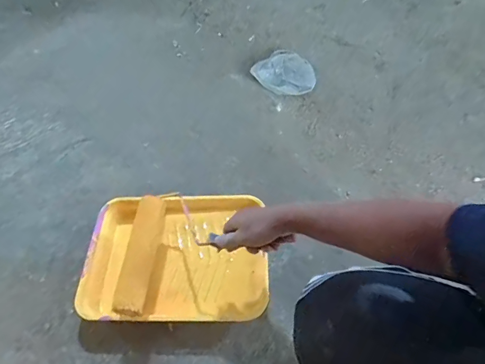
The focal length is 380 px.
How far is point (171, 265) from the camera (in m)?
0.775
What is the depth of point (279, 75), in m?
1.228
